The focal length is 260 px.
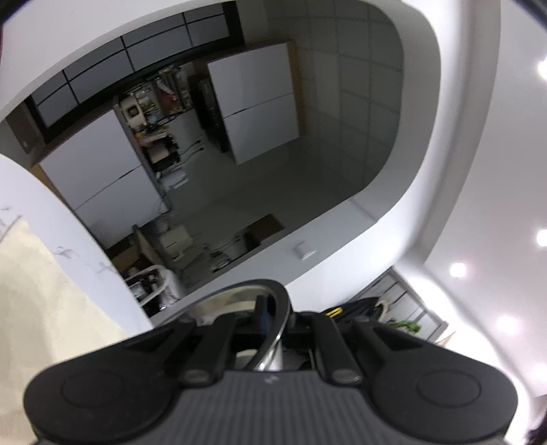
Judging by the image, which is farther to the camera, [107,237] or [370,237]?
[107,237]

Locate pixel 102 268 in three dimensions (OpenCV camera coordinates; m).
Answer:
(-0.293, 0.045, 0.367)

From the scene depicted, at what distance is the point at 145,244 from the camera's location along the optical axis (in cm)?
146.8

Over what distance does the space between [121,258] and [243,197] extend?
1.715 meters

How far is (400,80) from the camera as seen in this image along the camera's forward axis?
1165mm

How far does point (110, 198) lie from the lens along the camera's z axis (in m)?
1.642

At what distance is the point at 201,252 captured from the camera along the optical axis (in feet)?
8.019

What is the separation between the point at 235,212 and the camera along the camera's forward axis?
9.227 feet

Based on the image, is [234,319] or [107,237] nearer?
[234,319]

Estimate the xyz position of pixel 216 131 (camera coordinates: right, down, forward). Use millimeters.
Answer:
(-466, -956, 2008)

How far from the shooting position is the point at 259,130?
2.129 m

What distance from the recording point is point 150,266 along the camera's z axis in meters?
1.392

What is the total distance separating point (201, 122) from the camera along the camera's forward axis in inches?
82.37

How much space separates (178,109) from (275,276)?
1.659 meters

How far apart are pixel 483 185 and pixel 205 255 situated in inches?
95.98

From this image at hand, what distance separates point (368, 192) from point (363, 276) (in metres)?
0.665

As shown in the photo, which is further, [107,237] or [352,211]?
[107,237]

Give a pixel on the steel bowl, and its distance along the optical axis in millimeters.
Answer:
(239,294), 178 millimeters
